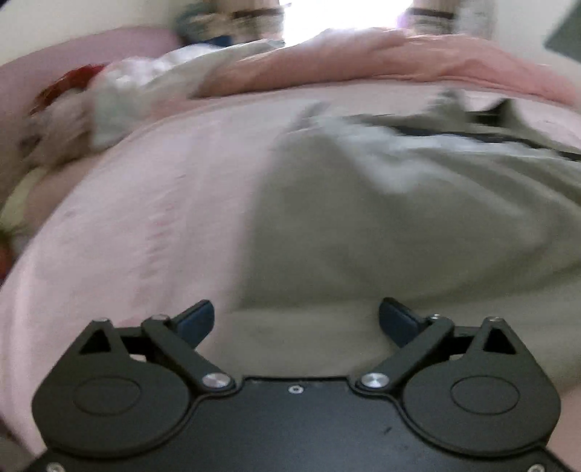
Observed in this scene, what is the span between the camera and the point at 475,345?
6.6cm

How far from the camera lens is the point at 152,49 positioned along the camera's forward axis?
51.31 inches

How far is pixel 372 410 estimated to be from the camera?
49mm

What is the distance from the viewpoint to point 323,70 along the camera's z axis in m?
0.650

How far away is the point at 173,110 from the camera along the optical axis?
1.958ft

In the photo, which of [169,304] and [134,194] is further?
[134,194]

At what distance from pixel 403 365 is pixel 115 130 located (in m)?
0.792

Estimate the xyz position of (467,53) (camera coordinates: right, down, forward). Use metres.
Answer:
(0.565, -0.616, 0.615)

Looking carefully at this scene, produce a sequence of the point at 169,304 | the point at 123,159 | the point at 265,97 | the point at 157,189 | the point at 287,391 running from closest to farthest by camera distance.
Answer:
the point at 287,391 < the point at 169,304 < the point at 157,189 < the point at 123,159 < the point at 265,97

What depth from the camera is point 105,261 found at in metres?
0.254

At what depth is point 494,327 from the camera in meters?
0.074

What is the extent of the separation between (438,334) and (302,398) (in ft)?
0.168

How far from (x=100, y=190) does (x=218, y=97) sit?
0.460 metres

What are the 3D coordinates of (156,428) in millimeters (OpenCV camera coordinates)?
(-28, 38, 39)

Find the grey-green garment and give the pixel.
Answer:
(418, 225)

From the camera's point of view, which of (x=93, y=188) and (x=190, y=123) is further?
(x=190, y=123)

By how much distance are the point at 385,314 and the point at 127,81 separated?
90.7cm

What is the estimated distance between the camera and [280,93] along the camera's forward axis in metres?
0.625
